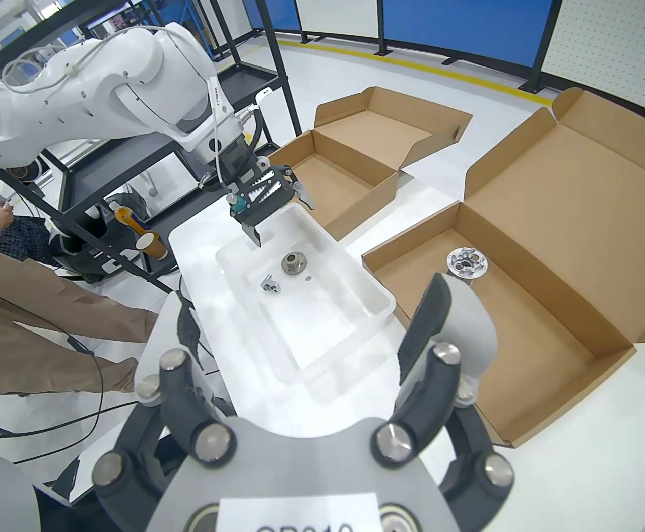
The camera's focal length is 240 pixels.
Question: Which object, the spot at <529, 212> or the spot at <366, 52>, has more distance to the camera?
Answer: the spot at <366, 52>

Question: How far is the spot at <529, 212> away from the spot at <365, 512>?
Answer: 47.8 centimeters

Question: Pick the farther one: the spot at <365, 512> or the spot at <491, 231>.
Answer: the spot at <491, 231>

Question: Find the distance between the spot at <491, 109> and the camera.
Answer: 143.3 centimeters

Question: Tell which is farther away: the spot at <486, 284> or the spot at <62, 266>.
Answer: the spot at <62, 266>

